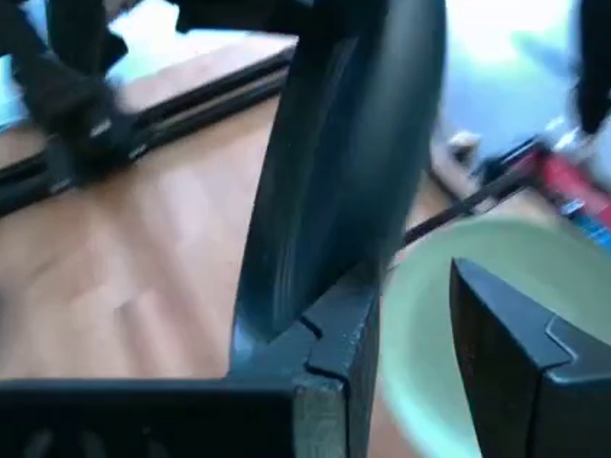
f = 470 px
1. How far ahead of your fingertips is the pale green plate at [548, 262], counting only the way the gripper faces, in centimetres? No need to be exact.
22 centimetres.
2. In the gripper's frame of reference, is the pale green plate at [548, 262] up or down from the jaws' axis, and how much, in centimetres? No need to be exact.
Down by 12 centimetres.
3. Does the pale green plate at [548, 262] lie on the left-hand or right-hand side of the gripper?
Right.
